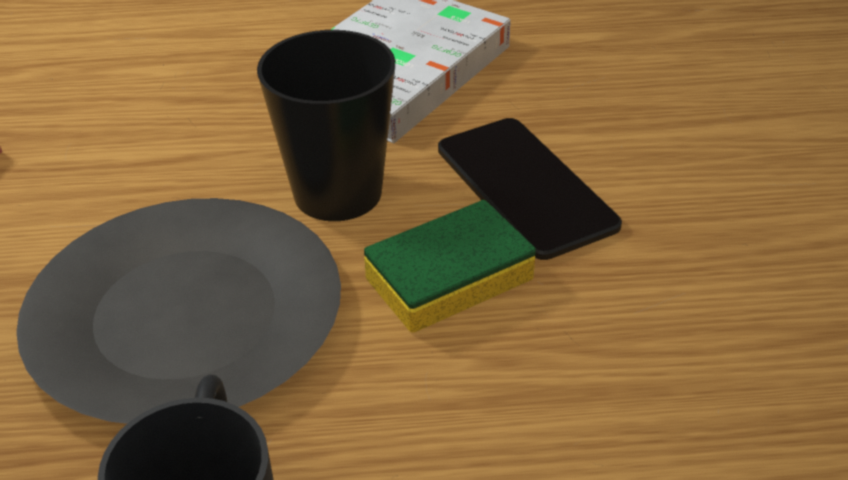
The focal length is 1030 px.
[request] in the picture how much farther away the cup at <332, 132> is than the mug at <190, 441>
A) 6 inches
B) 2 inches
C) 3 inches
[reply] A) 6 inches
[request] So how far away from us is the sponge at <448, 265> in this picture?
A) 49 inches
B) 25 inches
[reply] B) 25 inches
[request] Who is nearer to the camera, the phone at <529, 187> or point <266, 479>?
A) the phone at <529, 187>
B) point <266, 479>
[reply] B) point <266, 479>
